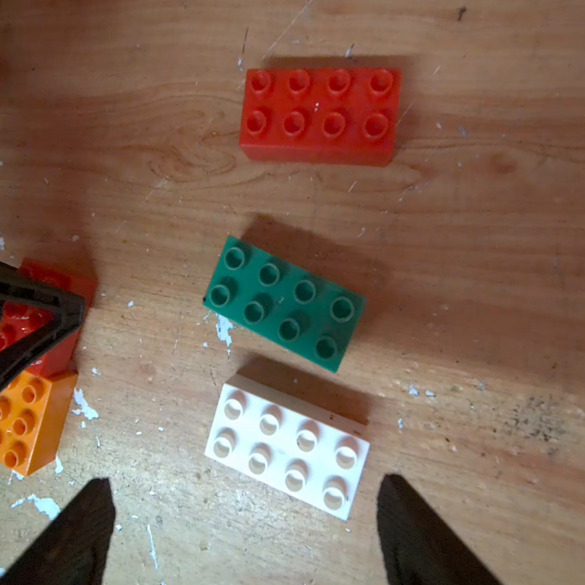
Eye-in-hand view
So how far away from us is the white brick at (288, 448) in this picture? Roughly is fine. 157 mm
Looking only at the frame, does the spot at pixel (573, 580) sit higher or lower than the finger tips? lower
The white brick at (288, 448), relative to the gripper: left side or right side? right
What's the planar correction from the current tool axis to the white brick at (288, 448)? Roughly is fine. 16 mm right, 39 mm down
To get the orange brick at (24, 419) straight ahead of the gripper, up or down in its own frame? down
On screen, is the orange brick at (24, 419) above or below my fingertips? above
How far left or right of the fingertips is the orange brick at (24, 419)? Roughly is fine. 114 mm left
